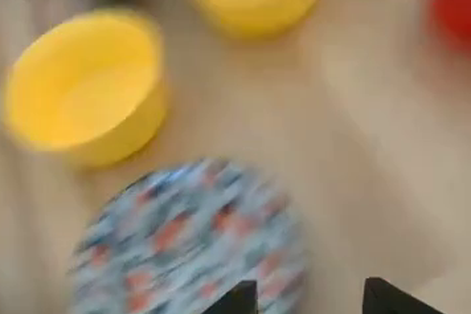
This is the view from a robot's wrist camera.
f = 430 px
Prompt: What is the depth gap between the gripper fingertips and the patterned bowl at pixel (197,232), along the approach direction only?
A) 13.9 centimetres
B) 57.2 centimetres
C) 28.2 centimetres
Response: A

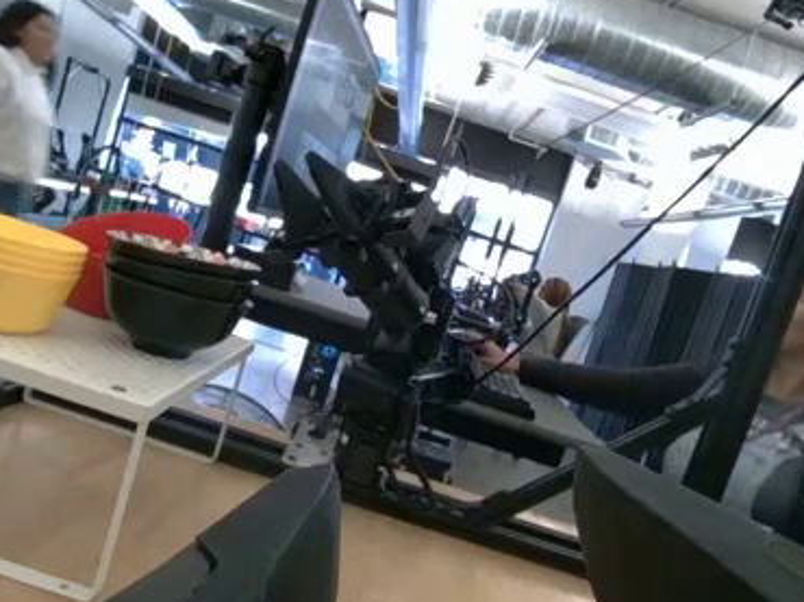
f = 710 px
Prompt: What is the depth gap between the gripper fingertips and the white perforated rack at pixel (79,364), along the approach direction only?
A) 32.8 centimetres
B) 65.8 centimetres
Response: A

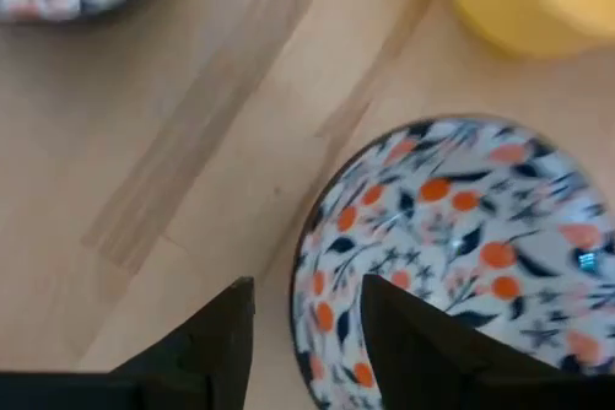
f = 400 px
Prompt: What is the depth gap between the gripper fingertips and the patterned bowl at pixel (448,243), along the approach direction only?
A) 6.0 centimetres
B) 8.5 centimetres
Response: A

